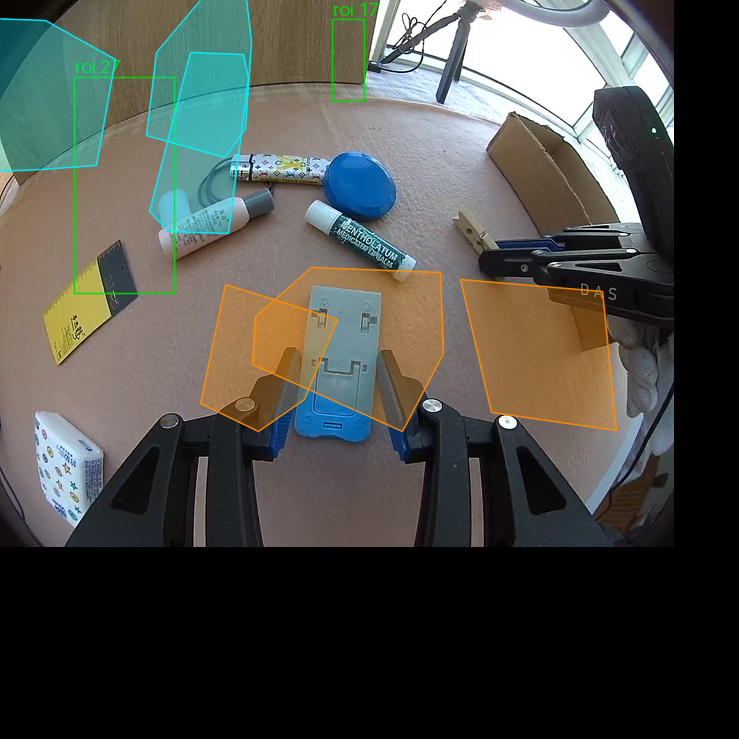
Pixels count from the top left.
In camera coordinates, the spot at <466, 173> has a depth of 8 inches.
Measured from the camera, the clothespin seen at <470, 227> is 7 inches away.
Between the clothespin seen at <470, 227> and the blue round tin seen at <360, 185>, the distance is 3 inches.
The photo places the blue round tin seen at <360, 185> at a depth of 6 inches.
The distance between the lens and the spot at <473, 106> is 12 inches.
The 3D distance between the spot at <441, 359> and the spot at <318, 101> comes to 10 inches.
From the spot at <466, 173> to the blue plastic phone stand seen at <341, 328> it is 8 inches.
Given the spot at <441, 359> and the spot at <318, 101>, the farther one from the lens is the spot at <318, 101>.
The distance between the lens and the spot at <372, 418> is 5 inches.
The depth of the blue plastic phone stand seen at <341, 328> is 5 inches.
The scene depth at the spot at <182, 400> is 4 inches.
